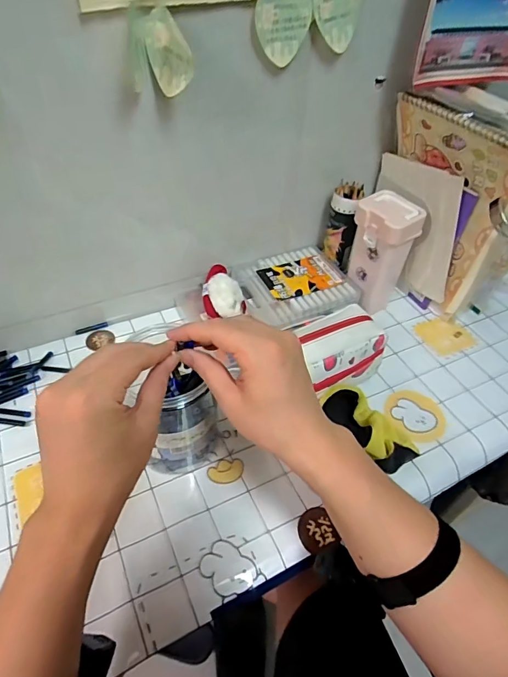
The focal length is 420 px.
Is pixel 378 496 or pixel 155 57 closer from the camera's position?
pixel 378 496

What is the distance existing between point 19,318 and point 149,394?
378 mm

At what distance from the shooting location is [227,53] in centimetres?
46.5

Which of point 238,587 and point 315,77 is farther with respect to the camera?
point 315,77

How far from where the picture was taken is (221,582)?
0.41 meters

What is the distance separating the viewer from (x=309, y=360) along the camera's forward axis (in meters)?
0.50

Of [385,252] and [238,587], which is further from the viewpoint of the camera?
[385,252]

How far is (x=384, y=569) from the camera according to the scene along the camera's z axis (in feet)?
1.07

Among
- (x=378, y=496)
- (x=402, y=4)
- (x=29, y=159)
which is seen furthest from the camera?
(x=402, y=4)

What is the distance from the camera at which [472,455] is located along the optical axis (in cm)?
53.0

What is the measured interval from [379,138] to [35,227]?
20.21 inches

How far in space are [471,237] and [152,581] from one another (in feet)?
1.95

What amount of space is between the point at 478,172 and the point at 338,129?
0.662 ft

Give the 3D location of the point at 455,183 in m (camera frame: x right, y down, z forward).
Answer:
(0.271, -0.208, 0.564)

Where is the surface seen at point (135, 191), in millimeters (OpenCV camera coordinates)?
(-154, -192, 546)

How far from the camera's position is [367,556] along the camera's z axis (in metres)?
0.33

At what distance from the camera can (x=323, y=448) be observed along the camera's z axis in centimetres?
32.0

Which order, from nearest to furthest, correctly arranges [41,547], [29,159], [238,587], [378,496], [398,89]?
[41,547], [378,496], [238,587], [29,159], [398,89]

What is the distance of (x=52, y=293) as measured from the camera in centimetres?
59.3

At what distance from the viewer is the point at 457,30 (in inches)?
21.08

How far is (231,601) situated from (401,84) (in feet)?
2.15

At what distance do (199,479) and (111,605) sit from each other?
14.5cm

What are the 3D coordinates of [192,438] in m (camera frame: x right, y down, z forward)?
(-0.063, 0.102, 0.431)
